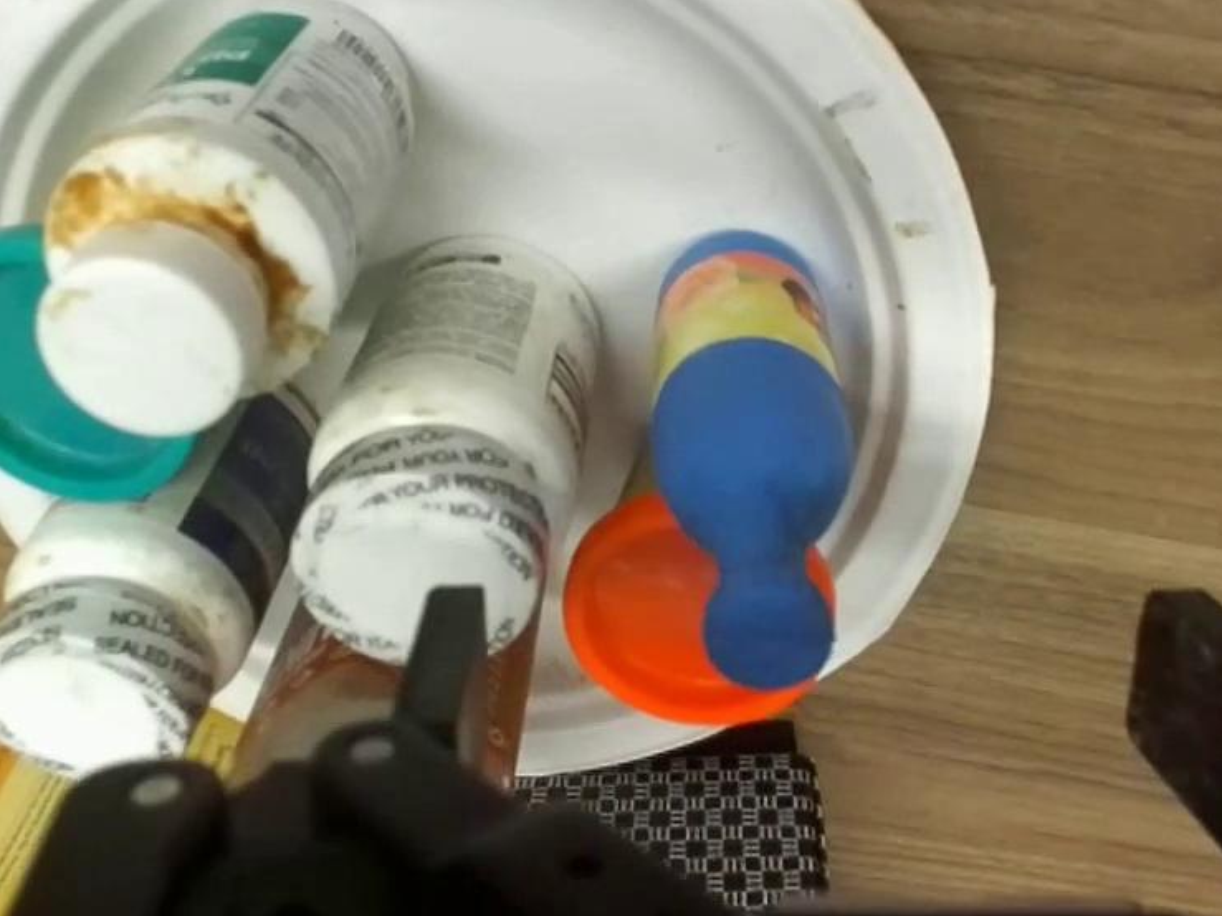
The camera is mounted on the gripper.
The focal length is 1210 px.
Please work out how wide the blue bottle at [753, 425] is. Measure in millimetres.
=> 32
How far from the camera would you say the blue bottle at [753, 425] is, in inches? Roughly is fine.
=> 7
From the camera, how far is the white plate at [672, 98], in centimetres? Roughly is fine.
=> 23
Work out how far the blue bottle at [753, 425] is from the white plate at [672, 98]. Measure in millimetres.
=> 74
